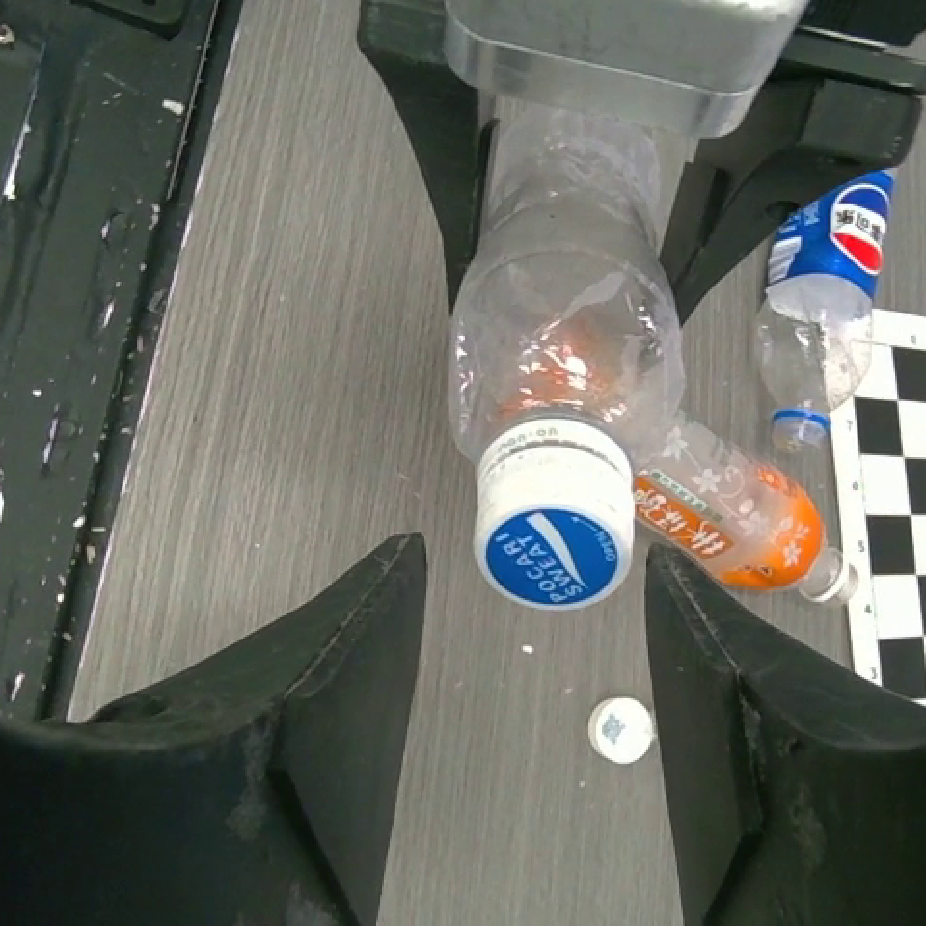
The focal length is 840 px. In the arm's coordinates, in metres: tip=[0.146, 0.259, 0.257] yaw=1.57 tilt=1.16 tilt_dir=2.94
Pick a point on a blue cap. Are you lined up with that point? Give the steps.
Blue cap: at (554, 543)
Where the gripper would land if lowered vertically: (523, 561)
Error right in the image ≈ 0.004 m
Error up in the image ≈ 0.003 m
Image right, in the arm's axes = (cos(yaw), sin(yaw)) = (cos(1.57), sin(1.57)) = (0.001, 1.000)
Image up, in the arm's axes = (-sin(yaw), cos(yaw)) = (-1.000, 0.001)
Move = error right · image right + error up · image up = 0.004 · (0.001, 1.000) + 0.003 · (-1.000, 0.001) = (-0.003, 0.004) m
Target = tip + move = (0.146, 0.259) + (-0.003, 0.004) = (0.143, 0.263) m
Length of the move = √((-0.003)² + 0.004²) = 0.005 m
Lined up (within 0.02 m)? 0.005 < 0.02, so yes
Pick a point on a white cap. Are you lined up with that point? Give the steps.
White cap: at (618, 726)
Where the gripper would land if lowered vertically: (523, 561)
Error right in the image ≈ 0.149 m
Error up in the image ≈ -0.047 m
Image right, in the arm's axes = (cos(yaw), sin(yaw)) = (cos(1.57), sin(1.57)) = (0.001, 1.000)
Image up, in the arm's axes = (-sin(yaw), cos(yaw)) = (-1.000, 0.001)
Move = error right · image right + error up · image up = 0.149 · (0.001, 1.000) + (-0.047) · (-1.000, 0.001) = (0.047, 0.149) m
Target = tip + move = (0.146, 0.259) + (0.047, 0.149) = (0.193, 0.408) m
Length of the move = √(0.047² + 0.149²) = 0.156 m
Lined up (within 0.02 m)? 0.156 ≥ 0.02, so no
